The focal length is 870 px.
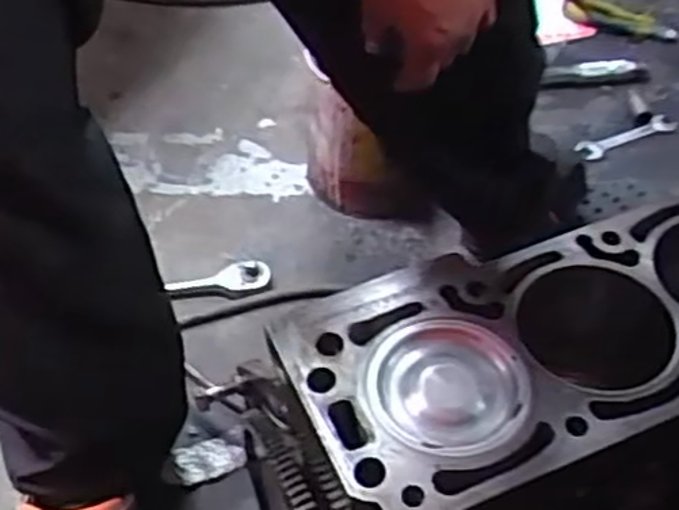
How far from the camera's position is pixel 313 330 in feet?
1.602

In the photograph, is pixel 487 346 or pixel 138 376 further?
pixel 138 376

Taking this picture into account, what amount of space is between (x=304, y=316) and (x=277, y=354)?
27mm

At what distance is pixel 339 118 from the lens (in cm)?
100.4

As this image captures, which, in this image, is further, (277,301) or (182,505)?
(277,301)

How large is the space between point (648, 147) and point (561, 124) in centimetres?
12.1

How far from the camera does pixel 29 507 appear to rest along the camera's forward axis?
77.5 cm

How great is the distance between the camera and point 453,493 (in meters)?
0.422

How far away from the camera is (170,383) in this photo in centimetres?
82.9

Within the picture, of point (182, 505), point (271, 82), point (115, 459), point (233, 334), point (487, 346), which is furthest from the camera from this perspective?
point (271, 82)

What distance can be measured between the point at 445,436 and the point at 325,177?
69.9 centimetres

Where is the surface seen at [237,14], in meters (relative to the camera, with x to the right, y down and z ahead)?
(-0.161, -0.381, 1.385)

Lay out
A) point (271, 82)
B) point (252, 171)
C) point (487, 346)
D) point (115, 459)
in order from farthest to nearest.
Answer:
point (271, 82), point (252, 171), point (115, 459), point (487, 346)

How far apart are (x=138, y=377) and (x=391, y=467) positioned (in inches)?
17.06

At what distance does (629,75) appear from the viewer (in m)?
1.284

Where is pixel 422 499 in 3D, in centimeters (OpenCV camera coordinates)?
(4.0, 11.7, 41.9)

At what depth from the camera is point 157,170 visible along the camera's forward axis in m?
1.195

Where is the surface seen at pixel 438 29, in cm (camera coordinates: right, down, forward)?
(6.5, -14.8, 57.5)

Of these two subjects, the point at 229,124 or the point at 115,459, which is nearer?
the point at 115,459

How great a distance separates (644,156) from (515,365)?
2.652 ft

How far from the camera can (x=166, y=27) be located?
1.391 m

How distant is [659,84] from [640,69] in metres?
0.035

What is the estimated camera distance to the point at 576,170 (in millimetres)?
963
